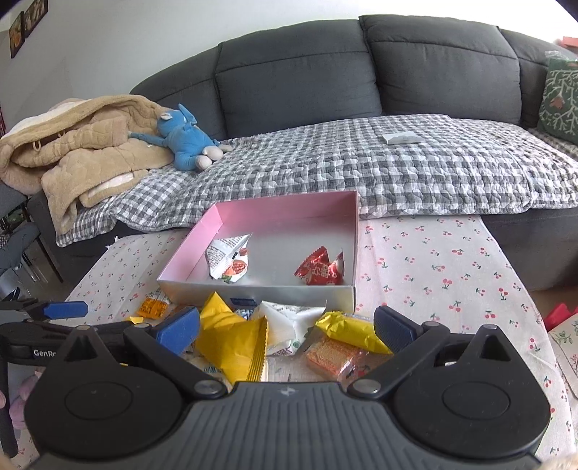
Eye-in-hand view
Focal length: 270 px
Q: Say the depth of the folded yellow wrapper at (235, 334). Give it in cm. Digits only.
A: 19.3
Q: Say the depth of the white pouch at (289, 318). Give it in cm. Digits only.
A: 23.1
Q: Say the depth of the point at (457, 102). Give it in cm. Digits only.
A: 66.1
